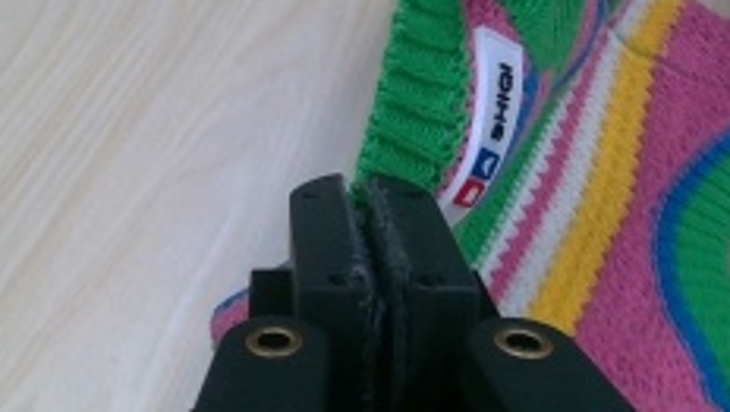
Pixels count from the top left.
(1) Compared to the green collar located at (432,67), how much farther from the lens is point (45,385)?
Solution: ~99 mm
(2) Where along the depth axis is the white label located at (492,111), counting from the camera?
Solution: ~113 mm
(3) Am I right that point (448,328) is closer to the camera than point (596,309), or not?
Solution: yep
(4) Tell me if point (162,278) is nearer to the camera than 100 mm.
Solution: nope
